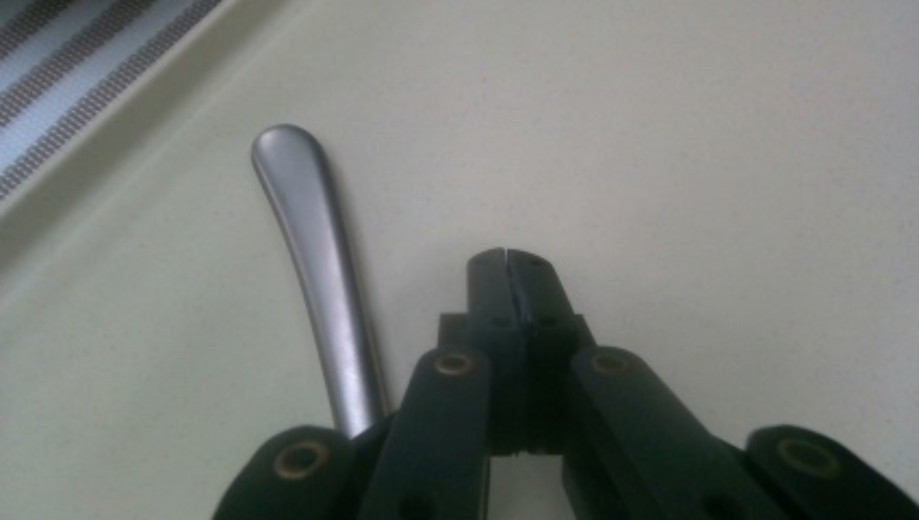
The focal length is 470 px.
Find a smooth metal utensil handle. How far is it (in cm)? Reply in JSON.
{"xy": [289, 157], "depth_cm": 12.9}
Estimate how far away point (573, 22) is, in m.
0.144
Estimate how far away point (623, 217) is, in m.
0.124
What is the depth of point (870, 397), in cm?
11.0
